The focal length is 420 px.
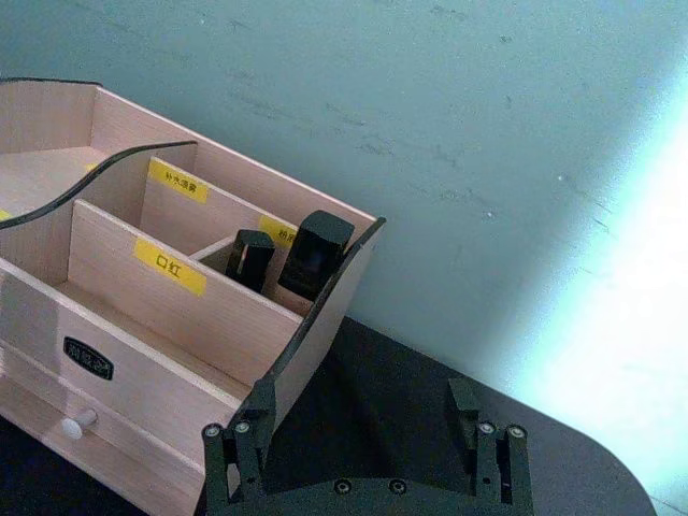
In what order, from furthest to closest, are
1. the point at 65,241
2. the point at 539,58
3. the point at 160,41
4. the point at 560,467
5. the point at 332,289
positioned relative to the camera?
the point at 160,41, the point at 560,467, the point at 539,58, the point at 65,241, the point at 332,289

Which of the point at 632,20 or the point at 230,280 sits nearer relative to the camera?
the point at 230,280

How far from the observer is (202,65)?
15.95 inches

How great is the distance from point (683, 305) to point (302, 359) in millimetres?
339

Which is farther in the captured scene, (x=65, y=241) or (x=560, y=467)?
(x=560, y=467)

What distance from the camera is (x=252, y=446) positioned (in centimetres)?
12.9

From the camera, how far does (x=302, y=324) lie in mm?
216

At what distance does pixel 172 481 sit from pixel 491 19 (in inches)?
14.99

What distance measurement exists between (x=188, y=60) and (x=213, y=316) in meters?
0.289

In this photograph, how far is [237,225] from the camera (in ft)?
0.948

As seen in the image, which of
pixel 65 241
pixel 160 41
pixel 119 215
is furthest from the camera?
pixel 160 41

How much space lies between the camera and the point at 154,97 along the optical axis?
432 mm

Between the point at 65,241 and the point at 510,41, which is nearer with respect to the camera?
the point at 65,241

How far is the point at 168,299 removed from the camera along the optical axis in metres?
0.250

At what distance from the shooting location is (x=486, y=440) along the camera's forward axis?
13.3 centimetres

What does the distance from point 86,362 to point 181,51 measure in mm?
324

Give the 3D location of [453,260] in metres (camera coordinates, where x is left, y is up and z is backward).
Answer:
(-0.106, -0.002, -0.403)

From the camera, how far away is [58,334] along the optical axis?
0.674 ft

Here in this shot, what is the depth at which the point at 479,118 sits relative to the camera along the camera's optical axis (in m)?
0.354

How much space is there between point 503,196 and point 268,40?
253 millimetres

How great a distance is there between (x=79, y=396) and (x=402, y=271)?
0.290 m

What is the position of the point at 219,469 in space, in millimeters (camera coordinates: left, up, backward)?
(36, -62, -123)

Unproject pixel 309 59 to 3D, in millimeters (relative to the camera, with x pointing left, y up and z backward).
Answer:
(29, 177, -376)
